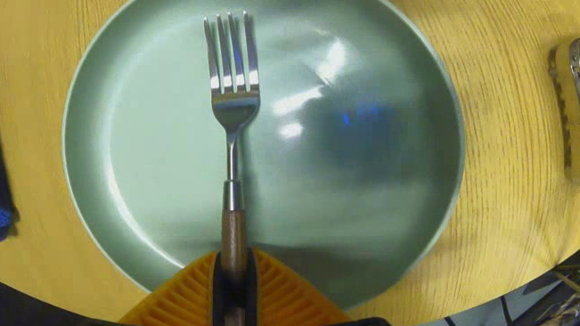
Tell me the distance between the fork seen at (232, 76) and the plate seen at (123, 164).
8.5 cm
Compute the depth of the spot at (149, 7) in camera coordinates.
11.7 cm
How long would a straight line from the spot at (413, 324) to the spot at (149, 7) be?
27.3 cm
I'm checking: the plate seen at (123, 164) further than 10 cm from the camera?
yes
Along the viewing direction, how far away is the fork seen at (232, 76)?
13.1 cm
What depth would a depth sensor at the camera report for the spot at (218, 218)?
14.7 cm
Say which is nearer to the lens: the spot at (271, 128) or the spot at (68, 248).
the spot at (271, 128)
